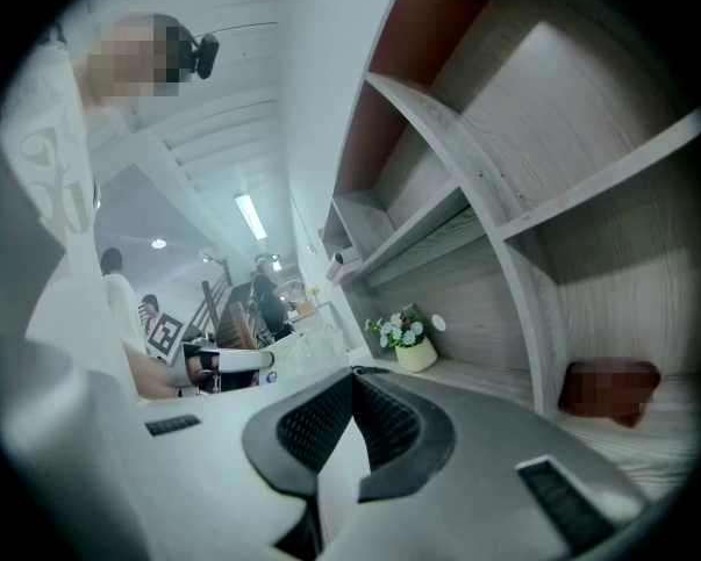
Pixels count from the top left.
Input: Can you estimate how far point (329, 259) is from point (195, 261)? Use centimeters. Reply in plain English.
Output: Somewhere around 332.3 cm.
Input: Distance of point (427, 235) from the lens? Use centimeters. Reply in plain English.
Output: It's roughly 35.0 cm from the lens.
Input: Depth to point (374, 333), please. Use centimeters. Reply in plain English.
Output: Around 71.4 cm.
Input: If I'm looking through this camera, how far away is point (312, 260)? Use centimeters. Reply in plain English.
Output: Point (312, 260) sits about 216.5 cm away.
